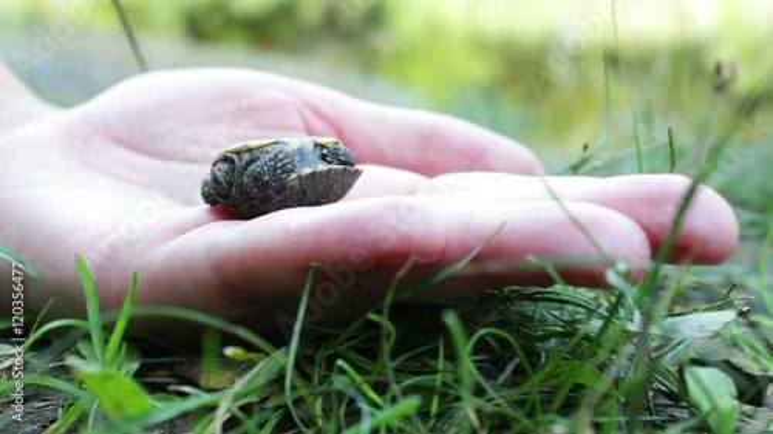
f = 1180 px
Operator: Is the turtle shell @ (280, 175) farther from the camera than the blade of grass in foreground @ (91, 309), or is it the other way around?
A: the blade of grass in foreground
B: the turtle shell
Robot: B
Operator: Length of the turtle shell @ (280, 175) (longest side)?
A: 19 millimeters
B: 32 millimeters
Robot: B
